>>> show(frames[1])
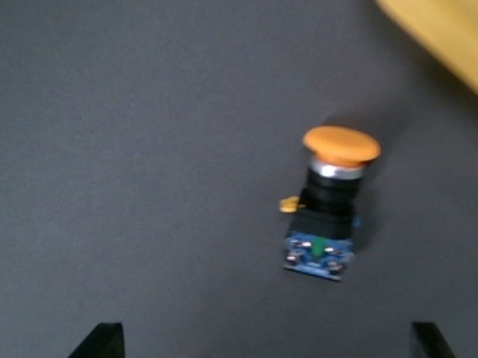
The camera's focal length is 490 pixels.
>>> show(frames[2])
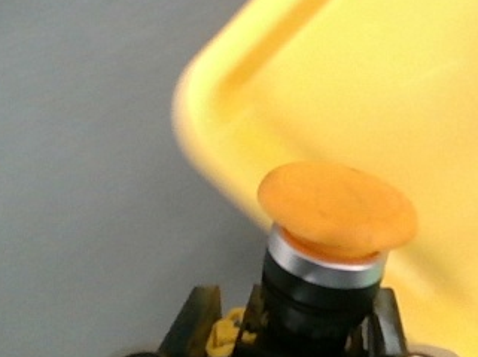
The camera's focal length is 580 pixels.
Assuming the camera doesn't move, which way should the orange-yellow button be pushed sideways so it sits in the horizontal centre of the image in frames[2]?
left
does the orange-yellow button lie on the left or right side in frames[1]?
right
